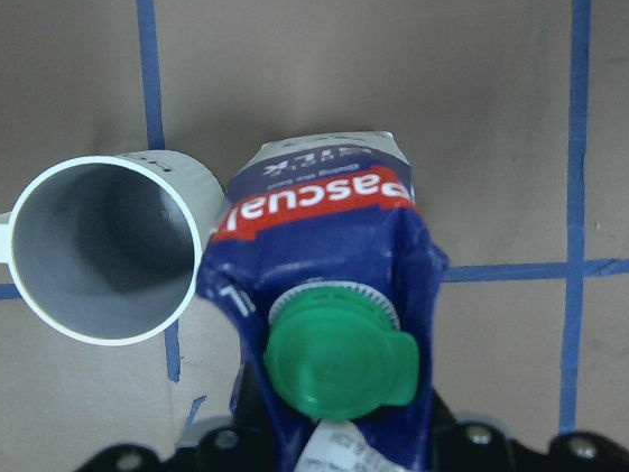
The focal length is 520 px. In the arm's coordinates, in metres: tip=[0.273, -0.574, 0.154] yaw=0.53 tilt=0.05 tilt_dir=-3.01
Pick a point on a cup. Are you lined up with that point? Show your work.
Cup: at (102, 239)
Spot straight below the gripper: (331, 390)
Error right in the image ≈ -0.131 m
Error up in the image ≈ 0.025 m
Image right, in the arm's axes = (cos(yaw), sin(yaw)) = (cos(0.53), sin(0.53)) = (0.863, 0.506)
Image up, in the arm's axes = (-sin(yaw), cos(yaw)) = (-0.506, 0.863)
Move = error right * image right + error up * image up = -0.131 * (0.863, 0.506) + 0.025 * (-0.506, 0.863) = (-0.126, -0.045) m
Goal = tip + move = (0.273, -0.574) + (-0.126, -0.045) = (0.147, -0.619) m
Distance to move = sqrt((-0.126)^2 + (-0.045)^2) = 0.134 m
Lined up (within 0.02 m)? 0.134 >= 0.02, so no
